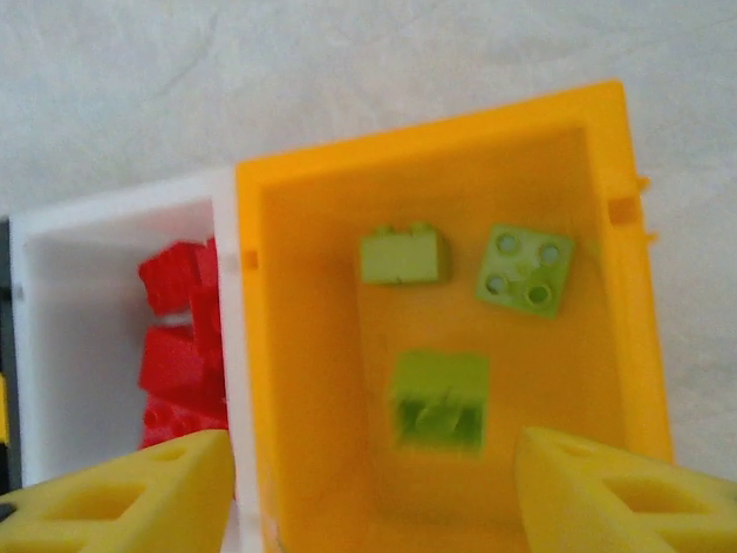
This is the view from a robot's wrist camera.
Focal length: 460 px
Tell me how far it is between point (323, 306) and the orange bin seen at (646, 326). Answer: 11.5 cm
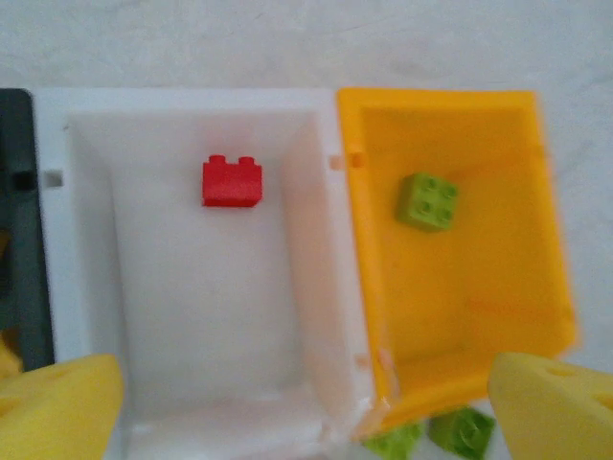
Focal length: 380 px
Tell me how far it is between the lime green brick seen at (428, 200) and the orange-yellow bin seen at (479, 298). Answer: 7.5 cm
